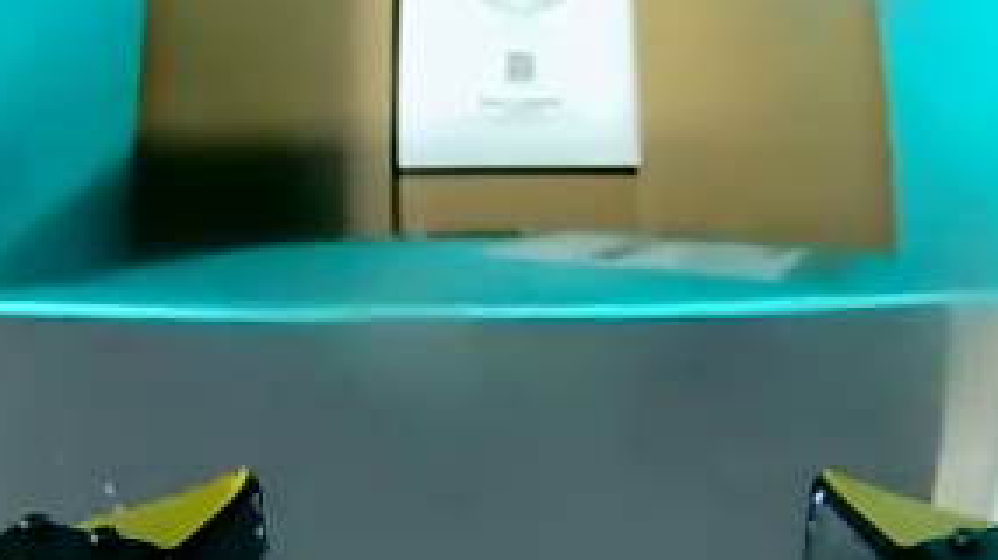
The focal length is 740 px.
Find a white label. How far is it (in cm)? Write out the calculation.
Pixel: (520, 82)
Opposite edges: (400, 10), (632, 10)
Span in pixels = 632 − 400 = 232 px
True span ≈ 11.2 cm
Depth = focal length × true span / span in pixels = 740 × 11.2 / 232 = 35.7 cm
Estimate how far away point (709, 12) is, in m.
0.345
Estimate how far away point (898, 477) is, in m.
0.353
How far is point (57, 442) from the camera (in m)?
0.344
